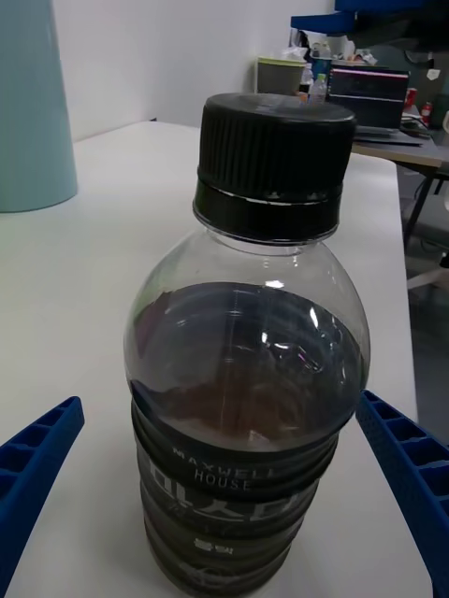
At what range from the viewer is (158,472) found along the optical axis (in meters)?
0.10

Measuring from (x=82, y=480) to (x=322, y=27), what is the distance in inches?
24.04

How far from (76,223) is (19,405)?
266 mm

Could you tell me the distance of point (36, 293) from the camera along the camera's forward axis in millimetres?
316

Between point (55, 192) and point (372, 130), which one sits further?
point (372, 130)

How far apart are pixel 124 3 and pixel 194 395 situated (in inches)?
35.85

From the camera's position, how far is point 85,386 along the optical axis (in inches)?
9.29

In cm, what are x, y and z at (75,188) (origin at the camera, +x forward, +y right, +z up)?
(50.0, -20.2, 15.4)

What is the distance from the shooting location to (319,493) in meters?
0.19

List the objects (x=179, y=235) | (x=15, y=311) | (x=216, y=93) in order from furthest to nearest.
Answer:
1. (x=216, y=93)
2. (x=179, y=235)
3. (x=15, y=311)

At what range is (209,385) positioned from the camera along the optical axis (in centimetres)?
8.7

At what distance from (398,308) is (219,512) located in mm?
287

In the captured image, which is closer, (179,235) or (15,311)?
(15,311)

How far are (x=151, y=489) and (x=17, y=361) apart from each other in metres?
0.18

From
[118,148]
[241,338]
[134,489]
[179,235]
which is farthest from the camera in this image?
[118,148]

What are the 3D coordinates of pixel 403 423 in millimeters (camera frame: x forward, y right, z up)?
(128, 63, -43)

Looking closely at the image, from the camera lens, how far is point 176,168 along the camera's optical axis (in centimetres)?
62.5

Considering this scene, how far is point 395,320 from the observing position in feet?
1.05

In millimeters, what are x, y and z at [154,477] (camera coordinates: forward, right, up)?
(108, -20, -52)

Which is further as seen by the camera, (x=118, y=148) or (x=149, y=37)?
(x=149, y=37)

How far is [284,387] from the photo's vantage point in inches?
3.45

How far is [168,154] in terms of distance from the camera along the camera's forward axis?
68.9 cm

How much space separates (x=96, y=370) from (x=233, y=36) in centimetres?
135.9
